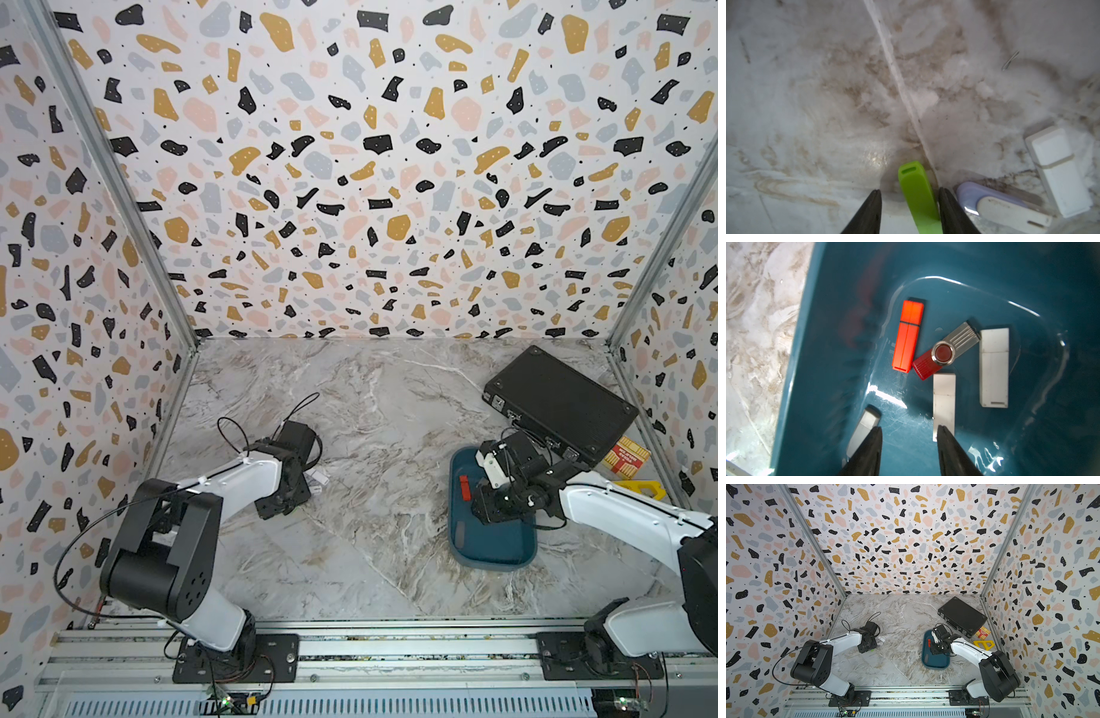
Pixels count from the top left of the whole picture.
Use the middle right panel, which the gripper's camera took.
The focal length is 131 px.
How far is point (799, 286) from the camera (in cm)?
13.9
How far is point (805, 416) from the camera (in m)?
0.082
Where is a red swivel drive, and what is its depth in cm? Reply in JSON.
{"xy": [944, 351], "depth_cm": 10.1}
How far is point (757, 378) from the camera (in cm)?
16.8
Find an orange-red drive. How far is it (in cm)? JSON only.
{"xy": [907, 337], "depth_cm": 10.8}
